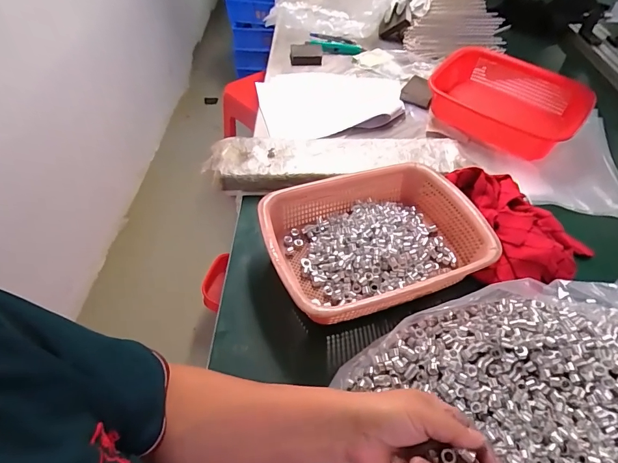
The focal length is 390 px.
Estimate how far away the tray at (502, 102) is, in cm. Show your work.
Edges: (430, 75), (578, 130)
Actual span ≈ 34.0 cm
Apparent span = √((578 - 430)² + (130 - 75)²) = 158 px
Depth = focal length × actual span / apparent span = 390 × 34.0 / 158 = 83.9 cm
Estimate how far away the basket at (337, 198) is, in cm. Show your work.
Edges: (274, 268), (475, 207)
Actual span ≈ 29.9 cm
Apparent span = √((475 - 274)² + (268 - 207)²) = 210 px
Depth = focal length × actual span / apparent span = 390 × 29.9 / 210 = 55.5 cm
